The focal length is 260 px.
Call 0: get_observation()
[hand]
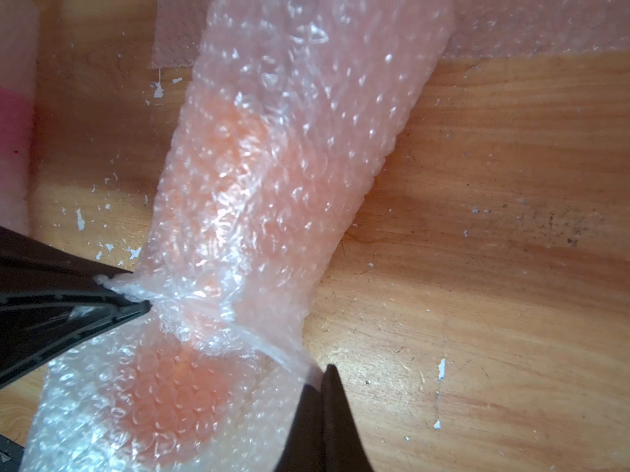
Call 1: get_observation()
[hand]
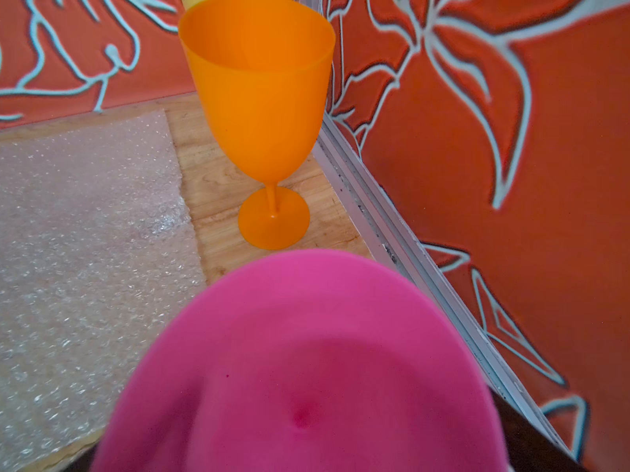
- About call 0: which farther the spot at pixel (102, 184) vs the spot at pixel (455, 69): the spot at pixel (102, 184)
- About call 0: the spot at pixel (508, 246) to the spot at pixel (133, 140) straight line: 298 millimetres
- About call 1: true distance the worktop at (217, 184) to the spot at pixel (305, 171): 103 millimetres
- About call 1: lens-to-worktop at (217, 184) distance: 303 millimetres
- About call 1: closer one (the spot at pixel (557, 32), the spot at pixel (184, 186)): the spot at pixel (557, 32)
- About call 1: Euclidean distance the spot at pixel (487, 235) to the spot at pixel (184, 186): 316 millimetres
